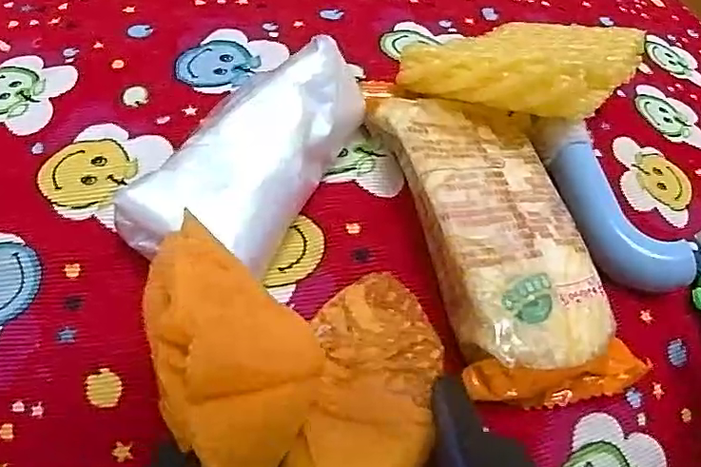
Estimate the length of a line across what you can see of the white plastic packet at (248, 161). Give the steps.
Physical size ≈ 3.1 cm
Opposite edges: (209, 117), (295, 215)
Apparent size = √((295 - 209)² + (215 - 117)²) = 130 px
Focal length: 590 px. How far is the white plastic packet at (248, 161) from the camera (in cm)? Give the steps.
Depth = focal length × physical size / apparent size = 590 × 3.1 / 130 = 14.1 cm
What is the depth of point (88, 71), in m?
0.173
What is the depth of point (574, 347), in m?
0.124
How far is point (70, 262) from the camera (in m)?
0.133
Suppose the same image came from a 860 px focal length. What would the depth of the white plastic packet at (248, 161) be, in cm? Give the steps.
Depth = focal length × physical size / apparent size = 860 × 3.1 / 130 = 20.5 cm
